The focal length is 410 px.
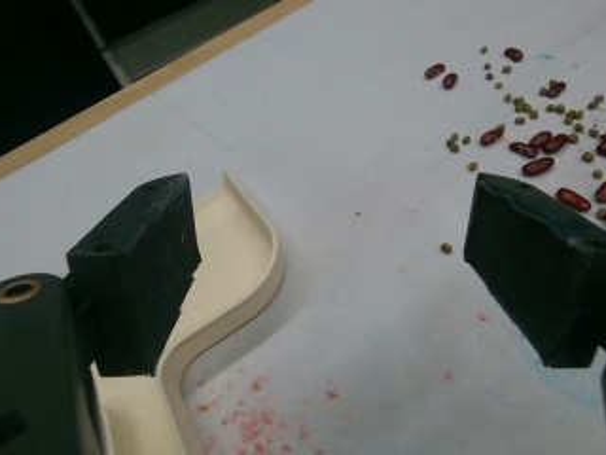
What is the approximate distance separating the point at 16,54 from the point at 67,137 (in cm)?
135.1

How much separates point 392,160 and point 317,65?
0.149 m

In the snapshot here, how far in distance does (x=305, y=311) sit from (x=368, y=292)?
0.098 ft

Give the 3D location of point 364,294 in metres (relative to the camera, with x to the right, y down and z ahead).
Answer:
(0.028, 0.031, 0.187)

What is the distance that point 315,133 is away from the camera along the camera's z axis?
0.282 m

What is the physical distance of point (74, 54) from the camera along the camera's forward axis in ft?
4.737

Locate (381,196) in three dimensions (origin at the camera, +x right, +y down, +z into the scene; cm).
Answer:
(4.3, -1.7, 22.6)

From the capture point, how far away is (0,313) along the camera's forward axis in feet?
0.222

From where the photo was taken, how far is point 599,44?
0.879ft

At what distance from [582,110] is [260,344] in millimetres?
216

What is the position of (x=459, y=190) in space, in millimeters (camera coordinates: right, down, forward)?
(82, -19, 214)

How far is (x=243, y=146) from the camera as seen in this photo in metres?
0.294

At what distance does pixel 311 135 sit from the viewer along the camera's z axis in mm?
281

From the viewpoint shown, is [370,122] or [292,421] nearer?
[292,421]

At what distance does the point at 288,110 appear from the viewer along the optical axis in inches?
12.22

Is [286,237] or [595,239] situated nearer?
[595,239]

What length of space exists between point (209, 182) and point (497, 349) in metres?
0.197

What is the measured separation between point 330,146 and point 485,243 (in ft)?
0.581

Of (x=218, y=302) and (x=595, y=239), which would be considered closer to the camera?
(x=595, y=239)

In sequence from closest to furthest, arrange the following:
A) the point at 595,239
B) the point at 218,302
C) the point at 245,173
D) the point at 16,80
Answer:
the point at 595,239, the point at 218,302, the point at 245,173, the point at 16,80

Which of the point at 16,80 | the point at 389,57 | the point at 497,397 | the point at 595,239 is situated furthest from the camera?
the point at 16,80

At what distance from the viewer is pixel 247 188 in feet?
0.855

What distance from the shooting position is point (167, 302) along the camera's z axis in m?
0.093
